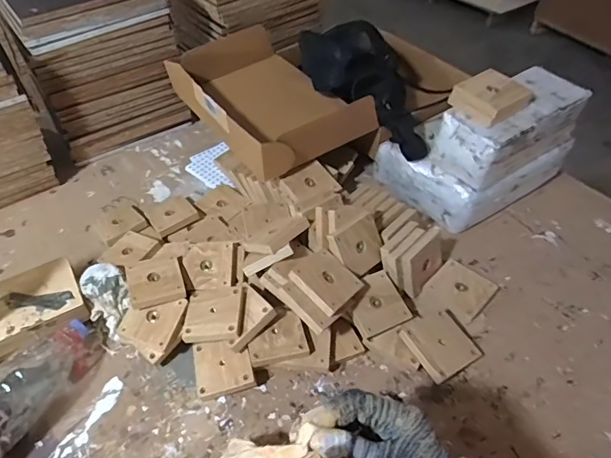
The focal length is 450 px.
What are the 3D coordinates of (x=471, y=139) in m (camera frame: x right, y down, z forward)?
(0.256, -0.142, 0.754)

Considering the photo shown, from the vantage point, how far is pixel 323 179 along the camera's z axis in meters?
0.809

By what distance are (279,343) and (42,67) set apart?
26.05 inches

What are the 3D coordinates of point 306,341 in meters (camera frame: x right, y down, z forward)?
(-0.002, 0.161, 0.647)

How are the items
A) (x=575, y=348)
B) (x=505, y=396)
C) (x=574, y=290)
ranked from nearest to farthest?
(x=505, y=396), (x=575, y=348), (x=574, y=290)

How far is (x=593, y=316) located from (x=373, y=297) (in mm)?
336

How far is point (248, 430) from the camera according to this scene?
595mm

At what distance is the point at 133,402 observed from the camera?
0.606 metres

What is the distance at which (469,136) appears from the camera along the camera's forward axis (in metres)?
0.755

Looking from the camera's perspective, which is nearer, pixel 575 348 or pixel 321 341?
pixel 321 341

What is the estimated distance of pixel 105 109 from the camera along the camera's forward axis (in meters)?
0.893

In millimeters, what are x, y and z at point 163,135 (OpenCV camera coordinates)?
(-333, -219, 1007)

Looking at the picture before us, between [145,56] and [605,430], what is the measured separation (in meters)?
0.969

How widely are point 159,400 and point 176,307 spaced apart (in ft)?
0.434

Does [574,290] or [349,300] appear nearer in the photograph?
[349,300]

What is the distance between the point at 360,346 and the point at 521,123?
0.436m

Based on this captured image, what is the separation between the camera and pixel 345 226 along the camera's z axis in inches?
27.75

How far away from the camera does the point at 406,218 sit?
0.768 meters

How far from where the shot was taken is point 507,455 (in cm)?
59.6

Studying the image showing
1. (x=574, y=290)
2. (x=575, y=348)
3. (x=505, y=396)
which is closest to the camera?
(x=505, y=396)

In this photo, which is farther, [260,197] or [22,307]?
[260,197]

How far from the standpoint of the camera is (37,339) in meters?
0.603

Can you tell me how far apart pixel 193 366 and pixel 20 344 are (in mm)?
250
